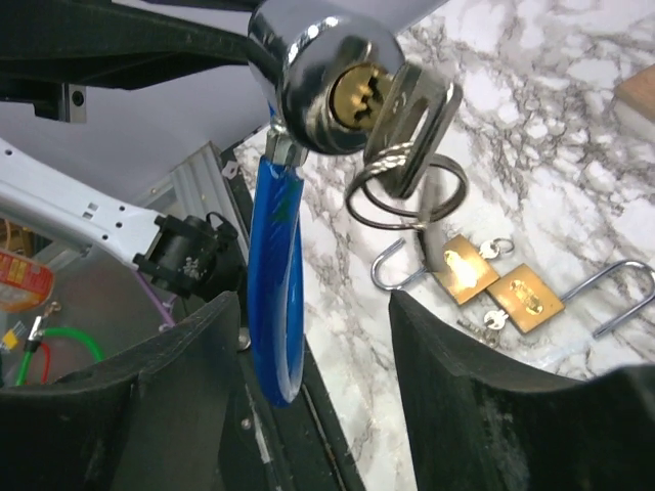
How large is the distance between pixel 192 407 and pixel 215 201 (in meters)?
0.585

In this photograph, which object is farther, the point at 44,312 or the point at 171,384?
the point at 44,312

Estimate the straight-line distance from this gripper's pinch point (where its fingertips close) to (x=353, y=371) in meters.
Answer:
0.313

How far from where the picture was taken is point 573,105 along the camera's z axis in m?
0.463

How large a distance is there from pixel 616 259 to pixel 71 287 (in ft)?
2.633

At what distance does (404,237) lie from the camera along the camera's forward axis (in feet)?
1.579

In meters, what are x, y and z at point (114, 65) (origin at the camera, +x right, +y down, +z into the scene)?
(-0.070, -0.059, 0.129)

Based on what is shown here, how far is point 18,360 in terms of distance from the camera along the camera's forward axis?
676mm

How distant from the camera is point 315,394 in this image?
449 millimetres

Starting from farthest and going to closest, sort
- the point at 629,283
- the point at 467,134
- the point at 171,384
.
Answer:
the point at 467,134, the point at 629,283, the point at 171,384

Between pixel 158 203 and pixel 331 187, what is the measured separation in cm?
33.9

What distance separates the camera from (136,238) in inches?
16.57

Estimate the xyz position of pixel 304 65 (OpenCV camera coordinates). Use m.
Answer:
(-0.006, -0.039, 0.086)

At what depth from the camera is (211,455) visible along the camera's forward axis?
0.109 m

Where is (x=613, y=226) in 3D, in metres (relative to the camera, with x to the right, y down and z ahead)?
(0.279, -0.021, 0.392)

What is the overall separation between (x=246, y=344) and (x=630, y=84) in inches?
20.88

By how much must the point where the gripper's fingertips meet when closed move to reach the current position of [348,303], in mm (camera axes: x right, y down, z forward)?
(28, 46, 326)

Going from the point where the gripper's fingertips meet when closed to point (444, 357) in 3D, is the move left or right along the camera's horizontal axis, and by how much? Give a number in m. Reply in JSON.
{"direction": "right", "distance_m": 0.030}

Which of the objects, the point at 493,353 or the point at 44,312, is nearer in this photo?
the point at 493,353

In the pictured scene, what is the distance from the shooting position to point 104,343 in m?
0.611

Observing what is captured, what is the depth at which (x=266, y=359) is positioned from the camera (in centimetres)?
13.0

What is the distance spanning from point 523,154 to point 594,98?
0.102 metres

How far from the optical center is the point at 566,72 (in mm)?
485

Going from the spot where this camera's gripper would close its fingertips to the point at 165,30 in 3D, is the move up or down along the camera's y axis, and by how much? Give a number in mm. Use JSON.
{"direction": "up", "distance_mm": 84}

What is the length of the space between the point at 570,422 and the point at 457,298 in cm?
38.5

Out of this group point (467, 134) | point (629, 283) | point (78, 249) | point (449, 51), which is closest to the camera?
point (629, 283)

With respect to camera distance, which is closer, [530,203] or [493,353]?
[493,353]
